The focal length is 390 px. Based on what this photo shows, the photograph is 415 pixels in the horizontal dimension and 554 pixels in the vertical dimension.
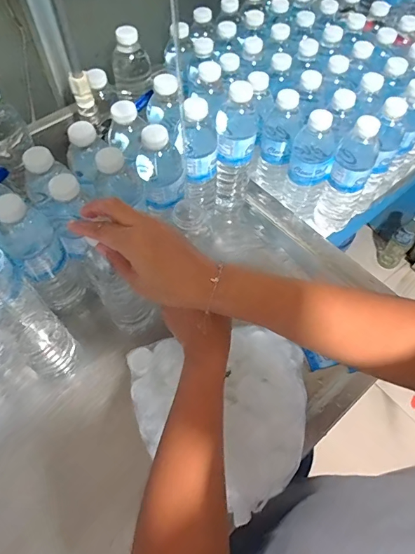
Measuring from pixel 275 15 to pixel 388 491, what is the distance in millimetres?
750

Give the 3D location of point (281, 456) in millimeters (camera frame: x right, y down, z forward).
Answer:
(78, 188, 411)

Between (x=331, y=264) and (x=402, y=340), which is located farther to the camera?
(x=331, y=264)

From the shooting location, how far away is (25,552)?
16.85 inches

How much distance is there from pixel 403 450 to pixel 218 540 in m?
0.994

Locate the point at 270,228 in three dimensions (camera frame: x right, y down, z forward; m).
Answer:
(0.105, -0.079, 0.644)

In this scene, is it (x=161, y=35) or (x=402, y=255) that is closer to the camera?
(x=161, y=35)

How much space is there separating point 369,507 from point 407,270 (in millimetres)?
1486

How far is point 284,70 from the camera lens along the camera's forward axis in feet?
2.000

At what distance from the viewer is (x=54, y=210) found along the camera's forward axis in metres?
0.484

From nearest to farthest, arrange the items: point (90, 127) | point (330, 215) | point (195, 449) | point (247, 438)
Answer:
point (195, 449)
point (247, 438)
point (90, 127)
point (330, 215)

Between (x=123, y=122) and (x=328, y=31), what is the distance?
1.325 ft

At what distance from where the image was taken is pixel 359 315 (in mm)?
337

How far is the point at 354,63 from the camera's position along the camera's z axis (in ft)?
2.125

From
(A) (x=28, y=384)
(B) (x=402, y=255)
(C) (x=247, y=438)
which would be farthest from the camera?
(B) (x=402, y=255)

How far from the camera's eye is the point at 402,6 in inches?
35.46

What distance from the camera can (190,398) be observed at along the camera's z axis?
34.8 cm

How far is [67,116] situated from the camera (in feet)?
2.092

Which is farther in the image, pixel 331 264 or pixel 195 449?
pixel 331 264

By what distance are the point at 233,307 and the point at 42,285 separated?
11.21 inches

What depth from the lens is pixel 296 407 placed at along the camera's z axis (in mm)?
441

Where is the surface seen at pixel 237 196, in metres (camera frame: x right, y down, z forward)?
(0.050, -0.135, 0.652)

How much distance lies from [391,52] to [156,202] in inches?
19.28
